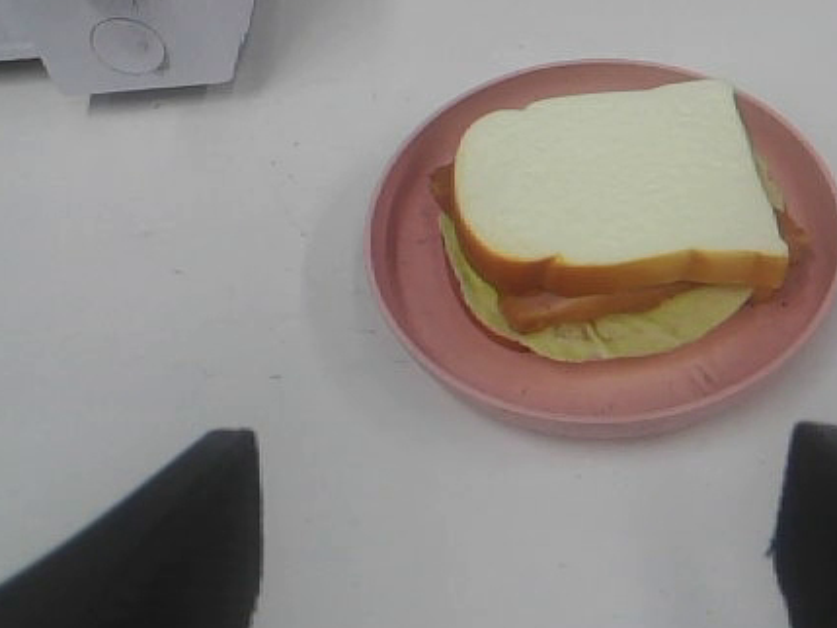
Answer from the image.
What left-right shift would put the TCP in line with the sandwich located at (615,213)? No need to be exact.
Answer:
2 in to the right
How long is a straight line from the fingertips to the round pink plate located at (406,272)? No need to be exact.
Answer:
around 13 in
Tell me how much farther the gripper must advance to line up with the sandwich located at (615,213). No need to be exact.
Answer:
around 11 in
